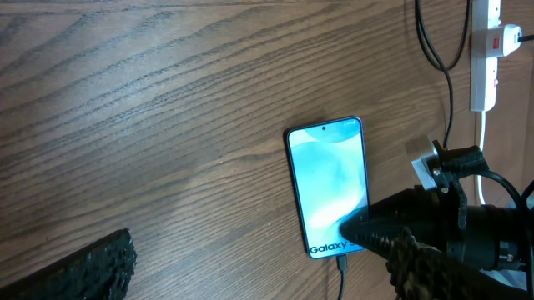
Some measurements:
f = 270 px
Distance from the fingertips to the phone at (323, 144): 7.8 inches.
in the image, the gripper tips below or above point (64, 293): Above.
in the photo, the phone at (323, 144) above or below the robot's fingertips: Above.
